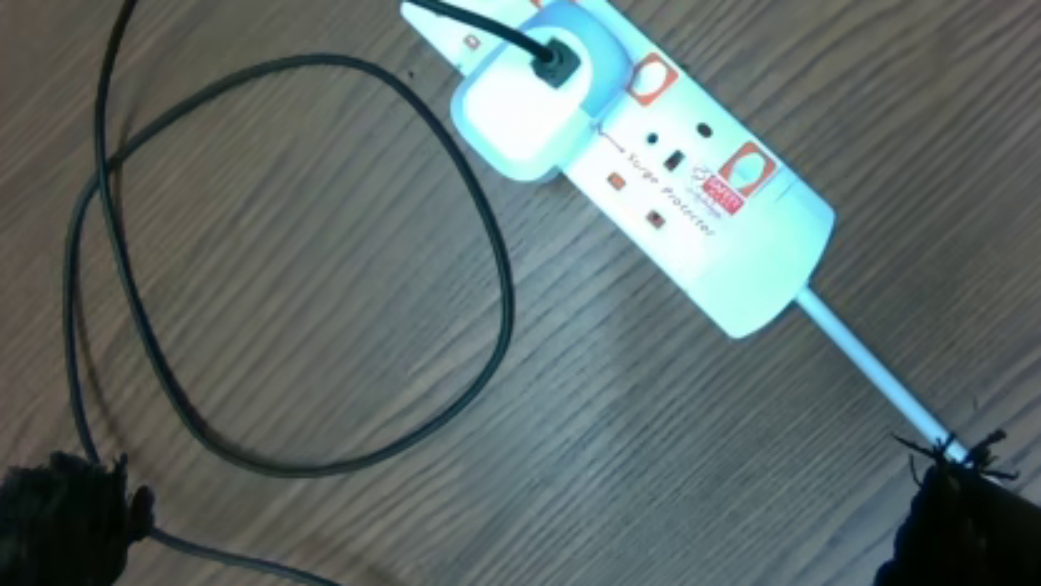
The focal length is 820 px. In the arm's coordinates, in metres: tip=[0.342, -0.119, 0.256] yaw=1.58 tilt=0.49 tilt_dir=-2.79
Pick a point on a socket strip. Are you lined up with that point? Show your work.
Socket strip: pixel (691, 186)
Where the gripper would land: (629, 302)
Offset right in the picture: about 0.025 m
Offset up in the picture: about 0.049 m
Picture right, in the arm's axes = (cos(yaw), sin(yaw)) = (cos(1.58), sin(1.58)) = (-0.009, 1.000)
Picture up, in the arm's axes = (-sin(yaw), cos(yaw)) = (-1.000, -0.009)
Move = offset right * picture right + offset up * picture up = 0.025 * (-0.009, 1.000) + 0.049 * (-1.000, -0.009) = (-0.049, 0.025) m
Target = tip + move = (0.342, -0.119) + (-0.049, 0.025) = (0.293, -0.094) m
Distance to move = sqrt((-0.049)^2 + 0.025^2) = 0.055 m
Lined up (within 0.02 m)? 0.055 >= 0.02, so no
